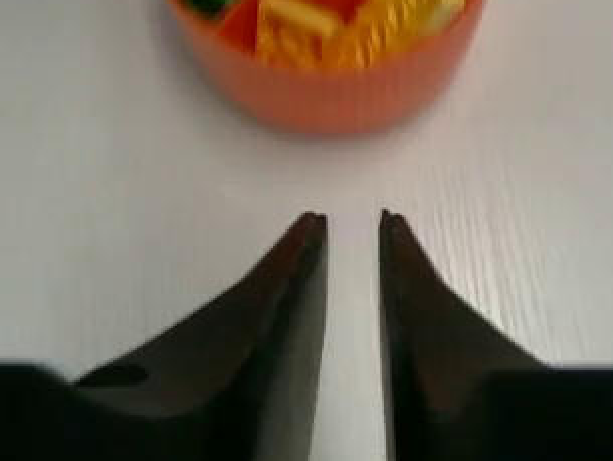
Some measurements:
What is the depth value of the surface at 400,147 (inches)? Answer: 15.2
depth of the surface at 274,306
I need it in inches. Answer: 3.9
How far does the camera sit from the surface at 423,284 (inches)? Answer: 4.2
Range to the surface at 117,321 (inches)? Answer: 14.6
